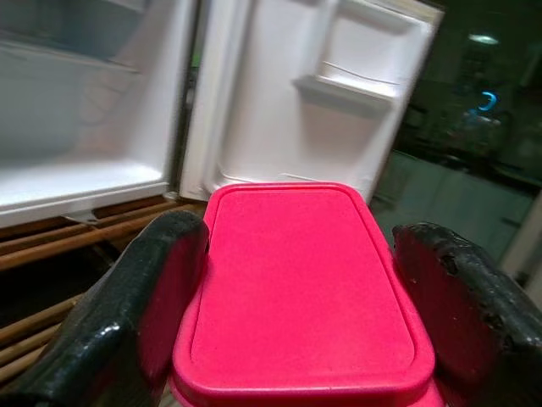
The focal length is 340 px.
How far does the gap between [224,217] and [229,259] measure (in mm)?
22

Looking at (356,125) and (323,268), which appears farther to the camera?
(356,125)

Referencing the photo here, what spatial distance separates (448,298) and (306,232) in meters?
0.048

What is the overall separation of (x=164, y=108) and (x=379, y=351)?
65.7cm

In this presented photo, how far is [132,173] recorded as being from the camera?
0.707 m

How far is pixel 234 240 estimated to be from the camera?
10.6 cm

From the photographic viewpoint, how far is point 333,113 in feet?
2.061

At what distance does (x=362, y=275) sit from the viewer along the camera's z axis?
0.305ft

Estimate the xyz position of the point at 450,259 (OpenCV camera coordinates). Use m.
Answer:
(0.037, 0.013, 0.072)

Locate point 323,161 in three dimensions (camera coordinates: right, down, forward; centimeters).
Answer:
(10.2, -7.3, 66.9)

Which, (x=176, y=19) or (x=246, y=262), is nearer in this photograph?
(x=246, y=262)

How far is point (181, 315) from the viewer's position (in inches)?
3.12

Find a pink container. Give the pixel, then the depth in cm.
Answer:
(301, 293), 8.8 cm

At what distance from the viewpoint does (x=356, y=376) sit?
67 mm

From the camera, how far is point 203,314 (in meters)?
0.082

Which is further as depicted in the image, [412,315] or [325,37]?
[325,37]

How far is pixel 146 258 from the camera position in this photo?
0.069 meters

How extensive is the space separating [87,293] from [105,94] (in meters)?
0.724
